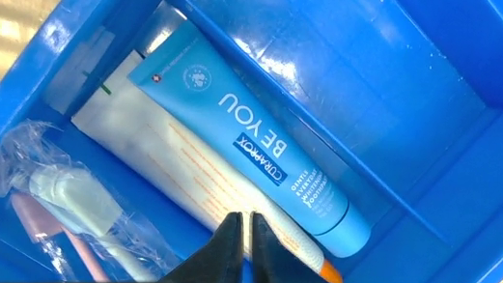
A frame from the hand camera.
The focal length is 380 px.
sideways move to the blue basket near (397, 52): Right by 8 centimeters
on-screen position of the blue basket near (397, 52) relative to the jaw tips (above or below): Above
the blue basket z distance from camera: 21 centimeters
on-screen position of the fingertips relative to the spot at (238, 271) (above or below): Above
